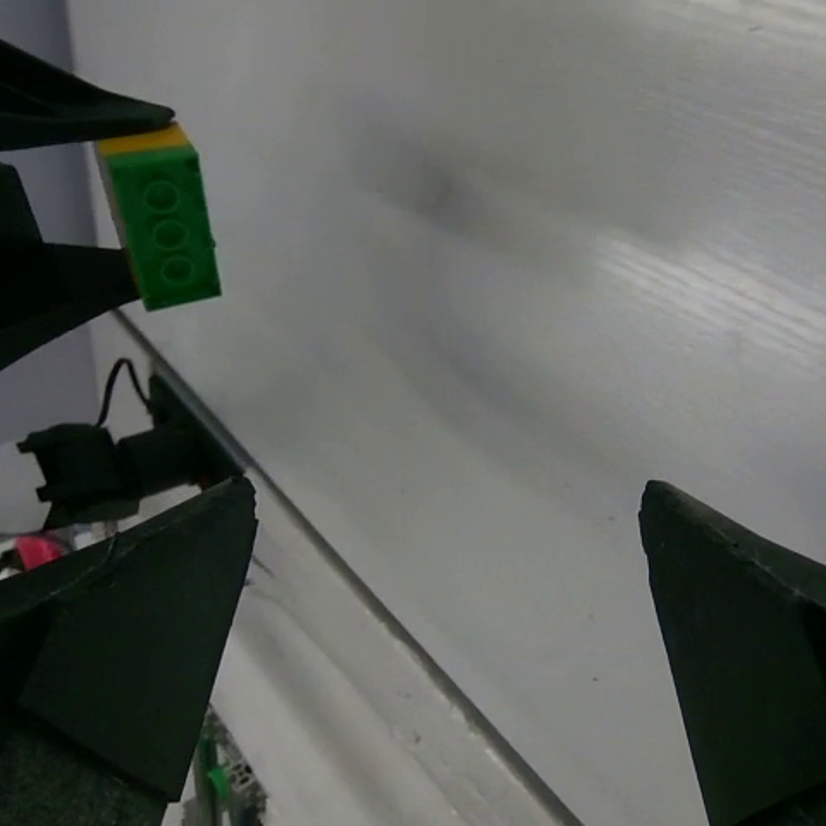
Does the block fit in 5 centimetres of space side to side?
=> Yep.
Could you tell me how long the block is in the real world?
=> Approximately 6.6 centimetres.
Estimate the camera's range to the block.
=> Approximately 24.2 centimetres.
